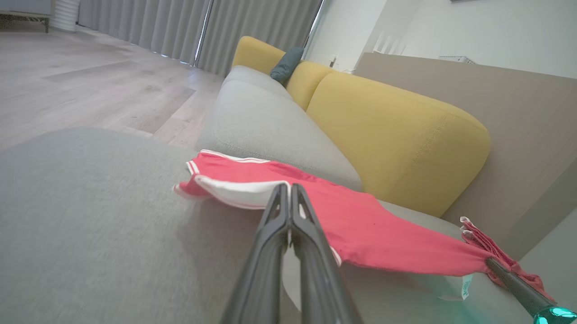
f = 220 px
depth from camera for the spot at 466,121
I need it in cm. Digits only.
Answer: 65.6
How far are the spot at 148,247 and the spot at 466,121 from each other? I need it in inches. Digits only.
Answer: 33.3
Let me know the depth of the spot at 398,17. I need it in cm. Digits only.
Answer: 166.0
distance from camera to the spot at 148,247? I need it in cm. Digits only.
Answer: 21.4
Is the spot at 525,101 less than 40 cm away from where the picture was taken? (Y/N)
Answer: N
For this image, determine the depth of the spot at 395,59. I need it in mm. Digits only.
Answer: 1359
